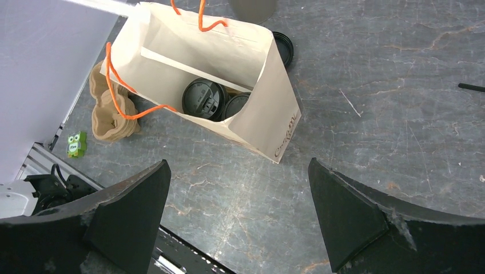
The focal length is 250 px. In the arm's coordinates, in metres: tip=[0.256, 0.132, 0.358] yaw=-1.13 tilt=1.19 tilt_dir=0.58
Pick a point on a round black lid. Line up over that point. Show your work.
Round black lid: pixel (236, 99)
Spot straight below the gripper: (301, 194)
Error right in the image ≈ -0.086 m
Error up in the image ≈ 0.155 m
Image right, in the arm's axes = (cos(yaw), sin(yaw)) = (cos(-1.13), sin(-1.13)) = (0.427, -0.904)
Image up, in the arm's axes = (-sin(yaw), cos(yaw)) = (0.904, 0.427)
Move = error right × image right + error up × image up = -0.086 × (0.427, -0.904) + 0.155 × (0.904, 0.427) = (0.103, 0.144) m
Target = tip + move = (0.256, 0.132) + (0.103, 0.144) = (0.359, 0.276) m
Distance to move = √(0.103² + 0.144²) = 0.177 m
Already lined up (within 0.02 m)? 0.177 ≥ 0.02, so no
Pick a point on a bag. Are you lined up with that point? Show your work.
Bag: pixel (166, 54)
Spot straight below the gripper: (301, 194)
Error right in the image ≈ -0.182 m
Error up in the image ≈ 0.217 m
Image right, in the arm's axes = (cos(yaw), sin(yaw)) = (cos(-1.13), sin(-1.13)) = (0.427, -0.904)
Image up, in the arm's axes = (-sin(yaw), cos(yaw)) = (0.904, 0.427)
Move = error right × image right + error up × image up = -0.182 × (0.427, -0.904) + 0.217 × (0.904, 0.427) = (0.118, 0.257) m
Target = tip + move = (0.256, 0.132) + (0.118, 0.257) = (0.374, 0.389) m
Distance to move = √(0.118² + 0.257²) = 0.283 m
Lined up (within 0.02 m)? 0.283 ≥ 0.02, so no
